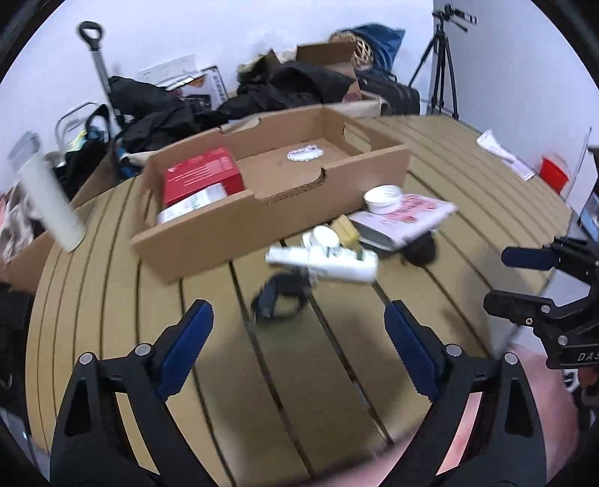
- Point to a cardboard box. Return JSON.
- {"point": [300, 195]}
- If I drew a straight line from the white bottle seen at (330, 262) to the spot at pixel (181, 218), how long would it be? (in mm) Return JSON.
- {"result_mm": 130}
- What depth would a depth sensor at the camera report for the spot at pixel (242, 149)? (in mm) Return JSON.
- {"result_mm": 362}
- Kindly provide the distance between the spot at pixel (409, 344) and the spot at pixel (126, 141). (in mm) Return JSON.
- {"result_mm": 663}
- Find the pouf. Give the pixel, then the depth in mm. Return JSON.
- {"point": null, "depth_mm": null}
- Find a black strap and give the pixel. Return JSON.
- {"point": [279, 296]}
- Point to a red carton, then give the depth in mm. Return JSON.
- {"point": [202, 176], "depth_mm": 275}
